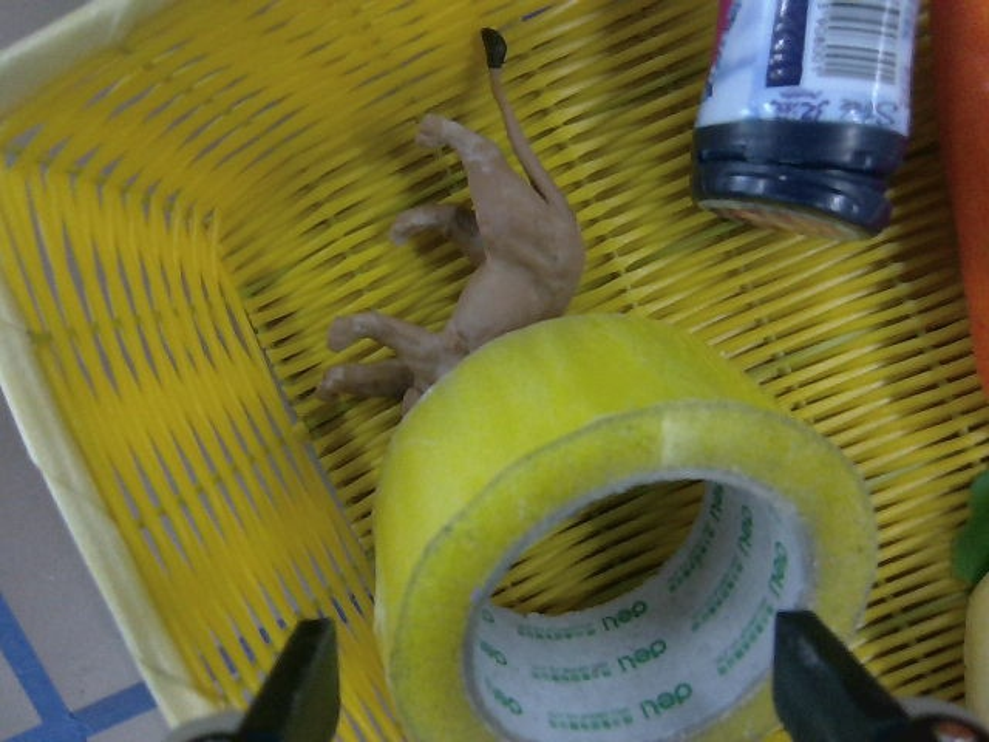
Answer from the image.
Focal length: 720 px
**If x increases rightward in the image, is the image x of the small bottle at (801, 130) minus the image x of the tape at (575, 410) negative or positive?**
Positive.

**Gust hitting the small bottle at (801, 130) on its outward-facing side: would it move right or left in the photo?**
Left.

